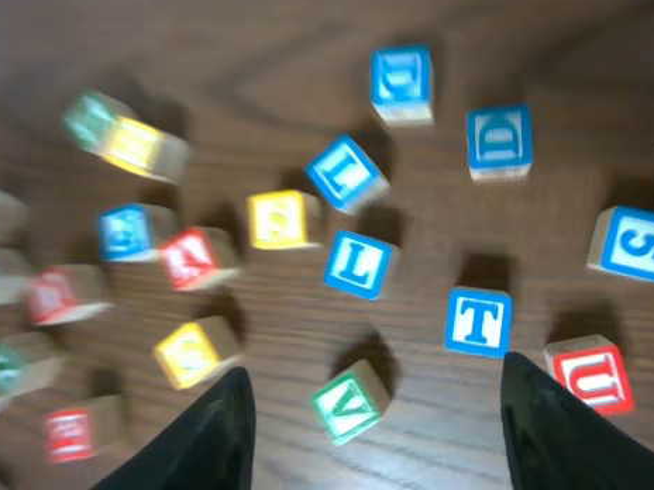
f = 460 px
From the red-lettered wooden cube seen at (198, 252), how far is the yellow-faced wooden cube seen at (282, 210)? In centimeters, please.
About 5.8cm.
Ignore everything else; how wide is the yellow-faced wooden cube seen at (282, 210)? In centimeters, please.
About 3.8cm.
The green block seen at (348, 413) width? In centimeters, please.
About 2.9cm.
